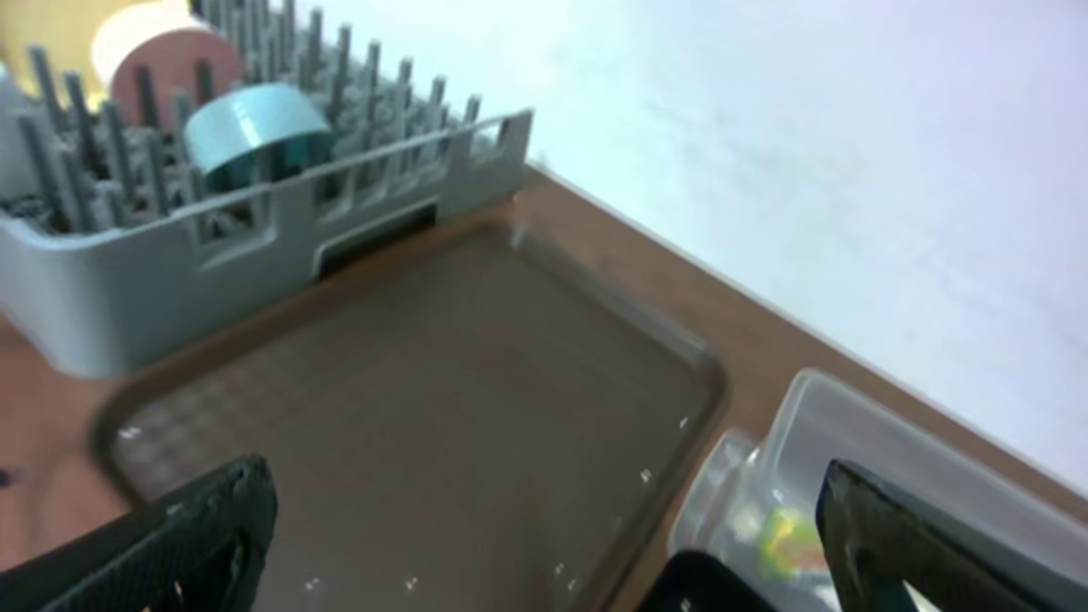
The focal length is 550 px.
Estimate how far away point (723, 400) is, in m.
0.48
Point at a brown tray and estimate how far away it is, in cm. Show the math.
Position in the image: (478, 408)
Edge pixels: (101, 419), (718, 419)
Size in pixels = 718 - 101 = 617 px
Actual size ≈ 43.4 cm
Depth = focal length · actual size / size in pixels = 550 · 43.4 / 617 = 38.7 cm
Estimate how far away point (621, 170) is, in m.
0.67
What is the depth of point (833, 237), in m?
0.56
